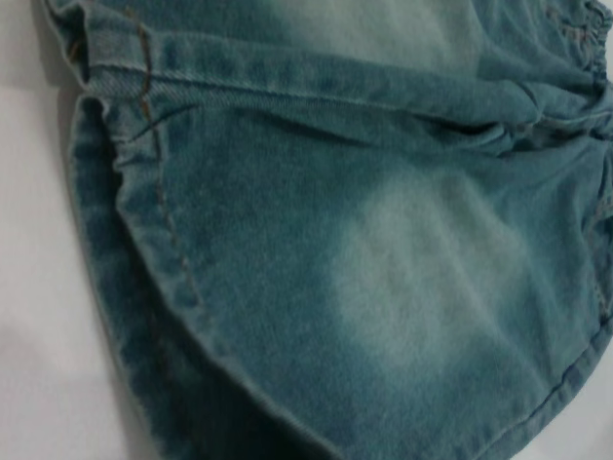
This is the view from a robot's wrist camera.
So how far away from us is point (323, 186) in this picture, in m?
It's 0.24 metres away.
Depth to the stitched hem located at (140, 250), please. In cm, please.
Somewhere near 17 centimetres.
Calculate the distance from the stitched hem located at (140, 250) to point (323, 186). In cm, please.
Best guess: 9 centimetres.
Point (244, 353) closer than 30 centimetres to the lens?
Yes.
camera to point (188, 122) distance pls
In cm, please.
Somewhere near 19 centimetres.
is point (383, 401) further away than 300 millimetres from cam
No.
